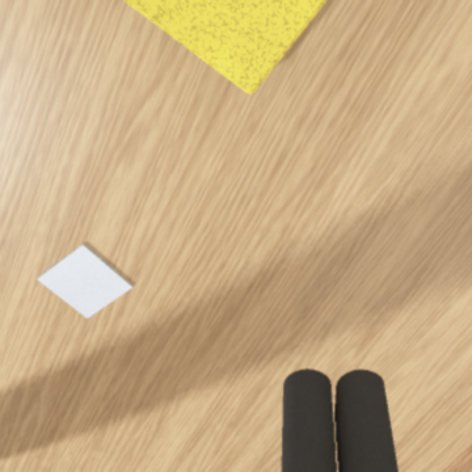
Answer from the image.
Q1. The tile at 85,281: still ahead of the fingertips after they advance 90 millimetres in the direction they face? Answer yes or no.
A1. yes

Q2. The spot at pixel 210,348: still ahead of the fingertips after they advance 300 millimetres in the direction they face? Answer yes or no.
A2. no

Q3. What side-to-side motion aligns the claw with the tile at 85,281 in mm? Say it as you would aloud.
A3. one hundred sixty millimetres to the left

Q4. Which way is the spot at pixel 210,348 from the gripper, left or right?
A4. left

